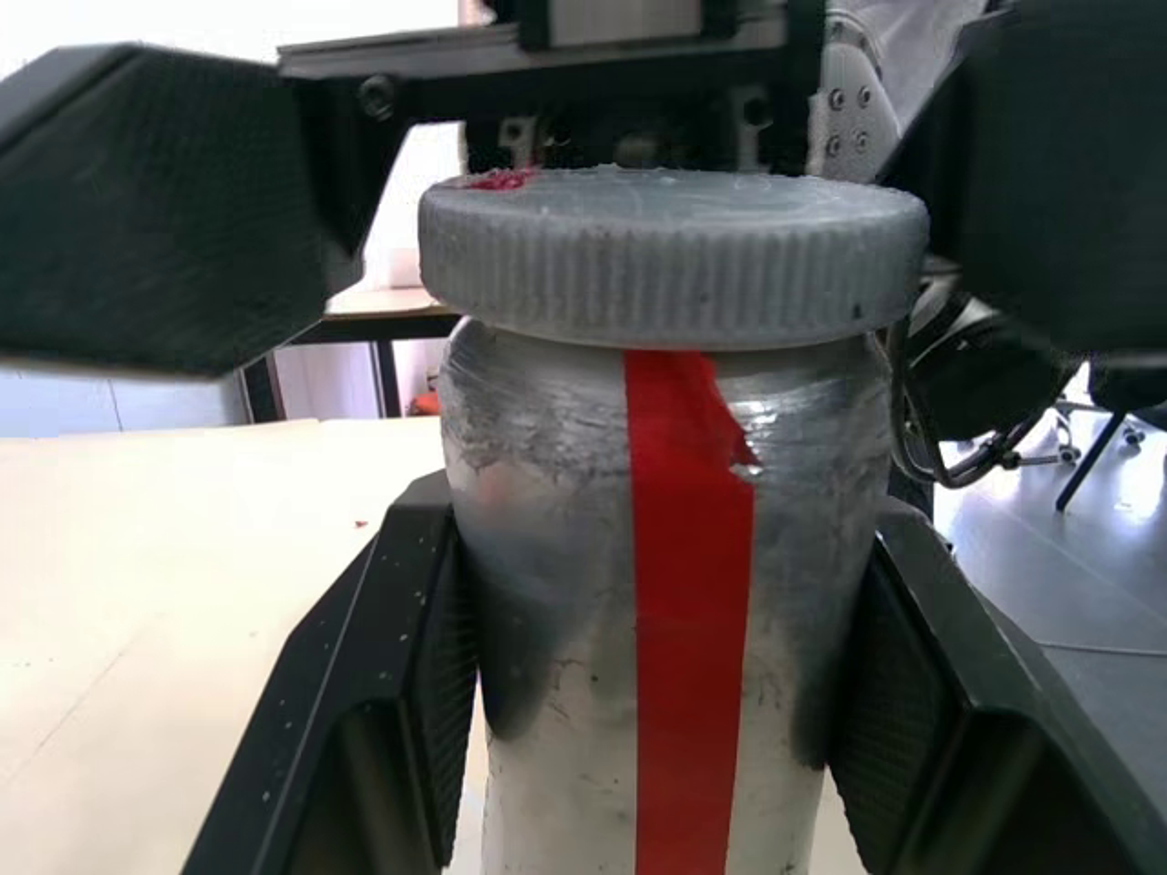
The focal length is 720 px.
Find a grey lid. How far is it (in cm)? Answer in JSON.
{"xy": [606, 256], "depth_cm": 5.4}
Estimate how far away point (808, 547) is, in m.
0.062
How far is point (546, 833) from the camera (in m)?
0.079
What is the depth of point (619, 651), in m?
0.066
